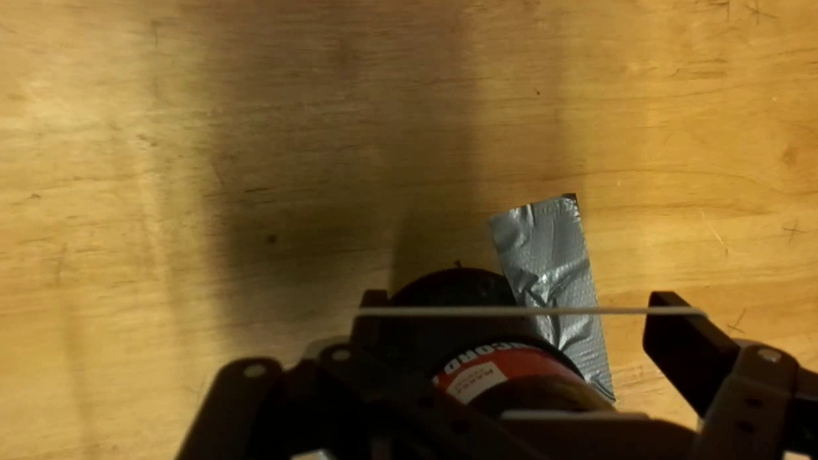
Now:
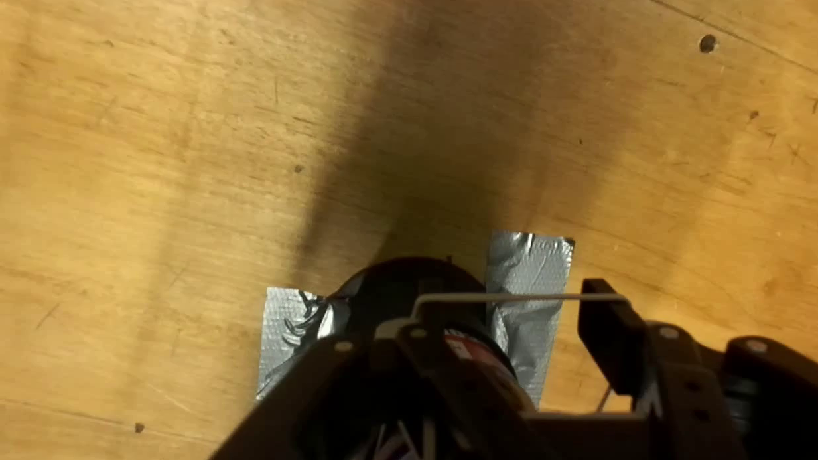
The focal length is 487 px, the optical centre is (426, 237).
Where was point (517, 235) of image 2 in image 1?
[515, 212]
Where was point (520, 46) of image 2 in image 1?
[437, 25]
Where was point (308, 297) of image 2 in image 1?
hidden
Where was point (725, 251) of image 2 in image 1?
[729, 138]
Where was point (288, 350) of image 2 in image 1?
hidden
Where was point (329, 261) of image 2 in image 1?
[340, 316]
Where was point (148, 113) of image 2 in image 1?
[102, 247]
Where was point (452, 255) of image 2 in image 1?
[459, 259]
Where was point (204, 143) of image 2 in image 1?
[169, 253]
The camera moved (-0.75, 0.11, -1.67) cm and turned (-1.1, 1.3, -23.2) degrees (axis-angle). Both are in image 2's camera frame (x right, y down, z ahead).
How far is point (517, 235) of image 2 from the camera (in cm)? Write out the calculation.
In image 1: (515, 212)
Lens distortion: small
Without the rotation = (515, 212) rotated by (1.1, -1.3, 23.2) degrees = (508, 238)
Shift in x = 508 - 517 = -9 px, too small to triangulate
Depth by eye ~ 26.9 cm
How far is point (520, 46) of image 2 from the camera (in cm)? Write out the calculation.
In image 1: (437, 25)
Lens distortion: small
Without the rotation = (437, 25) rotated by (1.1, -1.3, 23.2) degrees = (511, 34)
Shift in y = 34 - 46 = -12 px
Pixels from centre = 34 - 237 = -203 px
Depth = (focal length * move down - pixels from centre * move ahead) / shift = (487 * 0.11 - (-203) * (-1.67)) / (-12) = (53.57 - 339.01) / (-12) = -285.44 / (-12) = 23.8 cm
